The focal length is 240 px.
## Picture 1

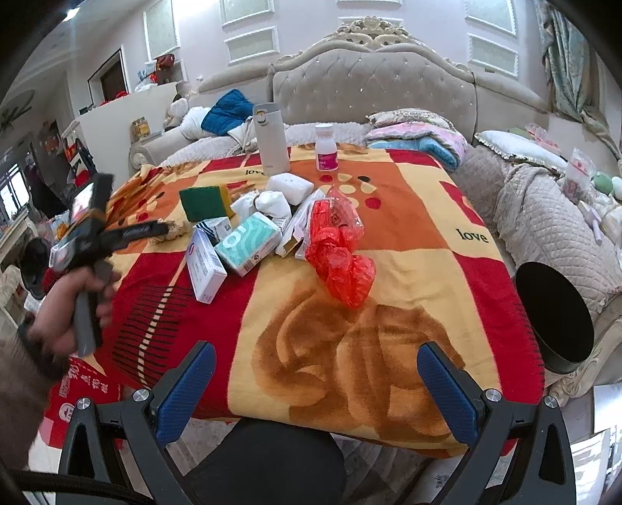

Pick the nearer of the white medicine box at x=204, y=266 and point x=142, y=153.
Checking the white medicine box at x=204, y=266 against point x=142, y=153, the one with less depth is the white medicine box at x=204, y=266.

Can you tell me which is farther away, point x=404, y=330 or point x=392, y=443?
Of point x=404, y=330 and point x=392, y=443, the more remote from the camera is point x=404, y=330.

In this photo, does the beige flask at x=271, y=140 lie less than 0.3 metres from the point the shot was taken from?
no

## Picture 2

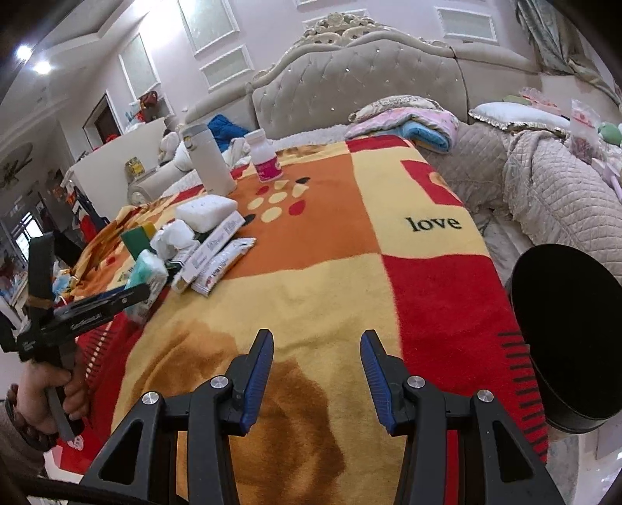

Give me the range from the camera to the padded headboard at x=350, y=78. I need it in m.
Judging by eye, the padded headboard at x=350, y=78 is 1.092 metres from the camera.

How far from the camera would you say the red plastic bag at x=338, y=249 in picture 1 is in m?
The distance from the camera to the red plastic bag at x=338, y=249 in picture 1 is 0.232 metres.

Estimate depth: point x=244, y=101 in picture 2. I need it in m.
Seen from the camera, point x=244, y=101 in picture 2 lies at a depth of 1.432 metres.

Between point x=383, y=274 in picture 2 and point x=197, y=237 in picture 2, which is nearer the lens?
Comparing how far point x=197, y=237 in picture 2 and point x=383, y=274 in picture 2 are from the camera, the nearer is point x=383, y=274 in picture 2.

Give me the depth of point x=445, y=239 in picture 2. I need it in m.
The distance from the camera to point x=445, y=239 in picture 2 is 0.194 metres.

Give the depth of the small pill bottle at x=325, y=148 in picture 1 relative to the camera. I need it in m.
Measured from the camera, the small pill bottle at x=325, y=148 in picture 1 is 0.465 metres away.

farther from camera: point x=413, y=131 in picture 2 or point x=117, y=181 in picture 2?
Of the pair point x=413, y=131 in picture 2 and point x=117, y=181 in picture 2, the one farther out is point x=117, y=181 in picture 2.

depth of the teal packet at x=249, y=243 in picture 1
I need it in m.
Measured from the camera, the teal packet at x=249, y=243 in picture 1 is 0.279 metres away.

